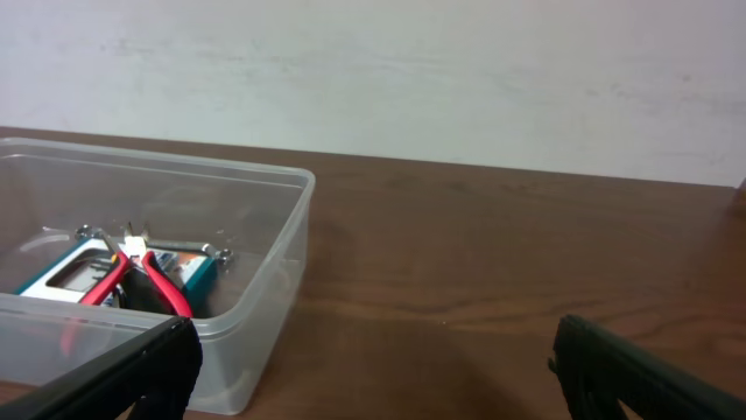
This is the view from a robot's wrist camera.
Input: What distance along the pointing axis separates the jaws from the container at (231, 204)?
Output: approximately 251 mm
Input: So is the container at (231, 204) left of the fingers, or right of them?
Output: left
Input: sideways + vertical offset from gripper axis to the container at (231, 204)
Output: left by 131 mm, down by 73 mm
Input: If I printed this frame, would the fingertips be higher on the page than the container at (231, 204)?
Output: no
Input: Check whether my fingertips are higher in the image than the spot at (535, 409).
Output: yes
